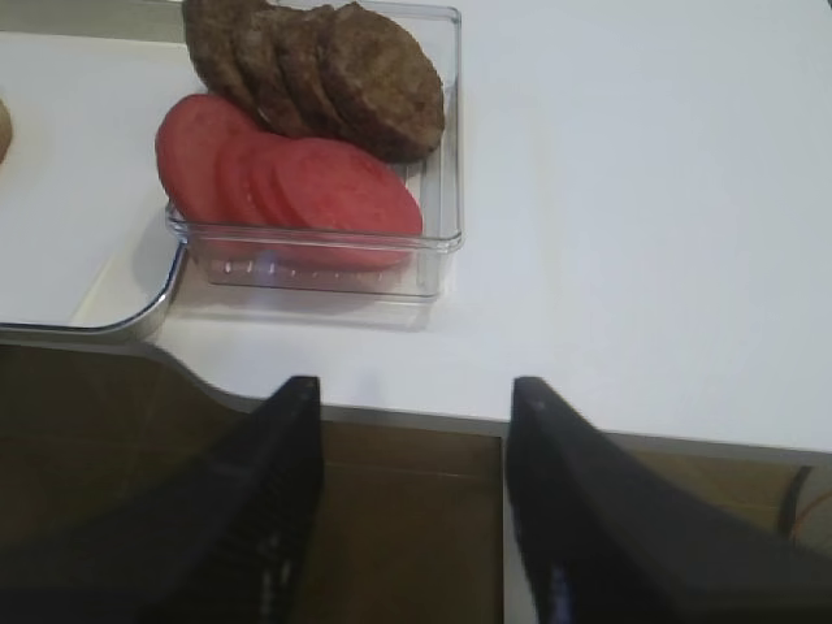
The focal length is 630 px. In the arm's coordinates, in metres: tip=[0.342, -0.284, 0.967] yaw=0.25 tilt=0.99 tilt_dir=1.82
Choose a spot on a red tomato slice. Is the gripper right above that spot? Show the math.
Red tomato slice: pixel (200, 122)
Going straight down, the gripper lands at: (415, 584)
Gap right in the picture ≈ -0.103 m
Gap up in the picture ≈ 0.191 m
Picture right, in the arm's axes = (cos(yaw), sin(yaw)) = (cos(0.25), sin(0.25)) = (0.969, 0.247)
Picture up, in the arm's axes = (-sin(yaw), cos(yaw)) = (-0.247, 0.969)
Move = gap right × picture right + gap up × picture up = -0.103 × (0.969, 0.247) + 0.191 × (-0.247, 0.969) = (-0.147, 0.160) m
Target = tip + move = (0.342, -0.284) + (-0.147, 0.160) = (0.195, -0.124) m
Distance to move = √((-0.147)² + 0.160²) = 0.217 m
Lined up (within 0.02 m)? 0.217 ≥ 0.02, so no
